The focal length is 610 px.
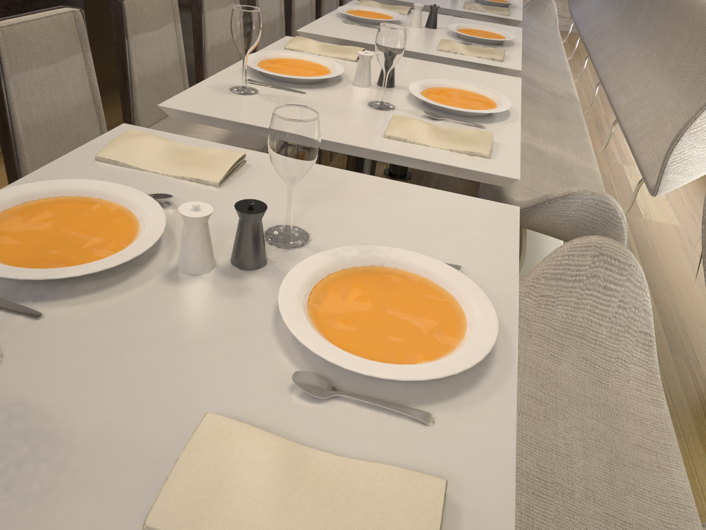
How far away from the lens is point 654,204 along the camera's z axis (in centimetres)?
335

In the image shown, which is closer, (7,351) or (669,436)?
(7,351)

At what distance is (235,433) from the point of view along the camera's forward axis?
0.66m

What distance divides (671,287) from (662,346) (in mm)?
478

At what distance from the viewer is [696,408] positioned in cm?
196

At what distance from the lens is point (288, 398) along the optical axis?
75 cm

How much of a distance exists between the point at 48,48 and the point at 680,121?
6.62 feet

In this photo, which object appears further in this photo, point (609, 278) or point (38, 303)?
point (609, 278)

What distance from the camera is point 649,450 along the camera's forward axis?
1.18 metres

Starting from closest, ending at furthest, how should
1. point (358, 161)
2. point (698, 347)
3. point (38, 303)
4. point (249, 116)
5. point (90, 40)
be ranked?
point (38, 303)
point (249, 116)
point (358, 161)
point (698, 347)
point (90, 40)

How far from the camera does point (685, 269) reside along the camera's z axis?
2752 millimetres

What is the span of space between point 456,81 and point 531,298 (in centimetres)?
92

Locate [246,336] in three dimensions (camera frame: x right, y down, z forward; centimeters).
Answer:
(-15, 13, 84)

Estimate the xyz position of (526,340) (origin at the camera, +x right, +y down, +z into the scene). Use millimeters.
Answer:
(373, 217, 1313)

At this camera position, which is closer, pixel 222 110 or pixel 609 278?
pixel 609 278

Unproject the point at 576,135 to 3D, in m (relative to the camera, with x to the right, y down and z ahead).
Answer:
(1.03, -0.48, 2.81)

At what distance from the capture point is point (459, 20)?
3.24m

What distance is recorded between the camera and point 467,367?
786mm

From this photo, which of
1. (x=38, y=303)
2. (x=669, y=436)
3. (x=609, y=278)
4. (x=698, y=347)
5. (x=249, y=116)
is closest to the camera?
(x=38, y=303)

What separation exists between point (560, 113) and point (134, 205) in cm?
252

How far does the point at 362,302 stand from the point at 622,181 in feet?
10.3

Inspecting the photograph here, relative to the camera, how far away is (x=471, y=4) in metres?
3.64

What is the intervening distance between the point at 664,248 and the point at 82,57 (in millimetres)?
2601
